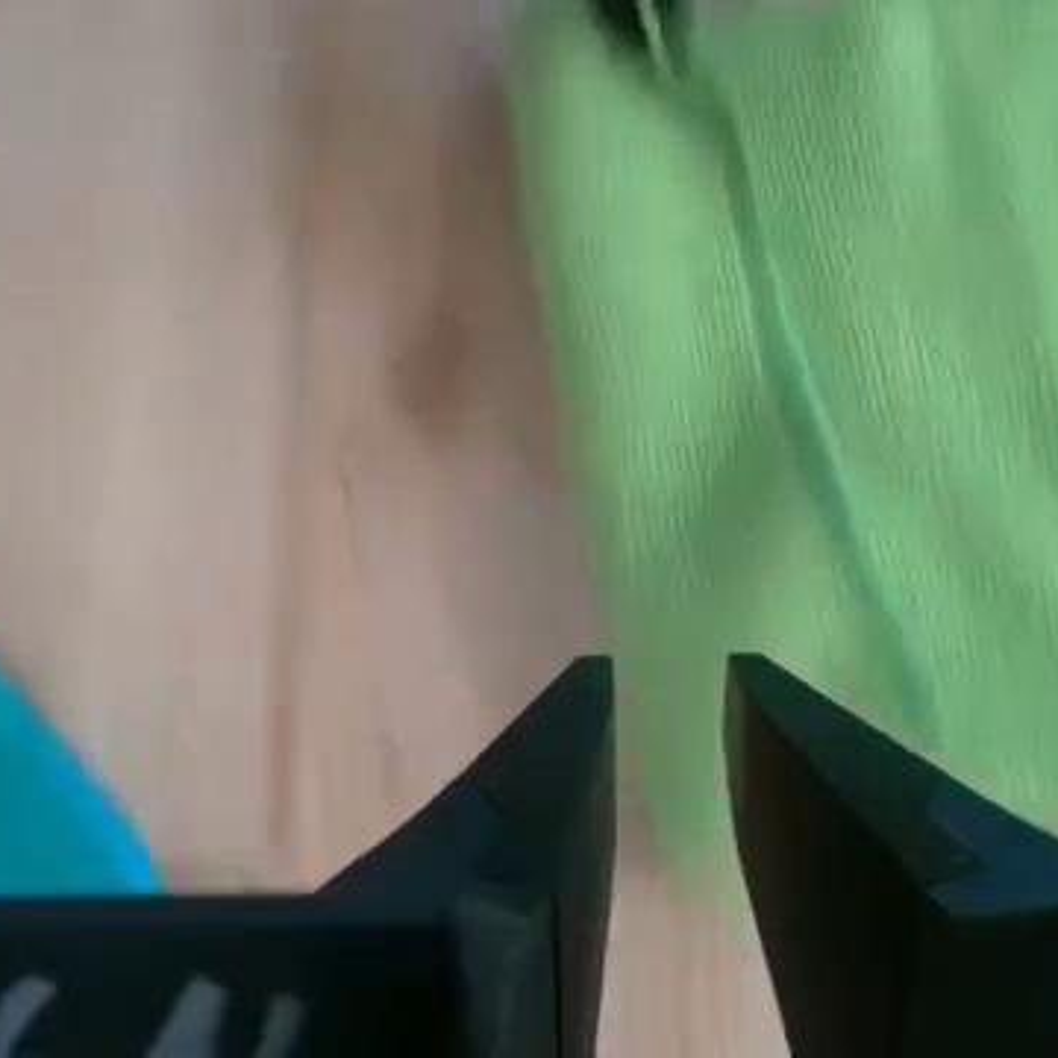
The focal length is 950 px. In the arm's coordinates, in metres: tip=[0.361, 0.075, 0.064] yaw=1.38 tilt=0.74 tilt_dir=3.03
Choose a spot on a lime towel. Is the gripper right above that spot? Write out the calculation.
Lime towel: pixel (1044, 386)
Where the gripper would land: (660, 771)
Gap right in the picture ≈ 0.079 m
Gap up in the picture ≈ 0.075 m
Picture right, in the arm's axes = (cos(yaw), sin(yaw)) = (cos(1.38), sin(1.38)) = (0.190, 0.982)
Picture up, in the arm's axes = (-sin(yaw), cos(yaw)) = (-0.982, 0.190)
Move = gap right × picture right + gap up × picture up = 0.079 × (0.190, 0.982) + 0.075 × (-0.982, 0.190) = (-0.059, 0.092) m
Target = tip + move = (0.361, 0.075) + (-0.059, 0.092) = (0.302, 0.167) m
Distance to move = √((-0.059)² + 0.092²) = 0.109 m
Lined up (within 0.02 m)? 0.109 ≥ 0.02, so no
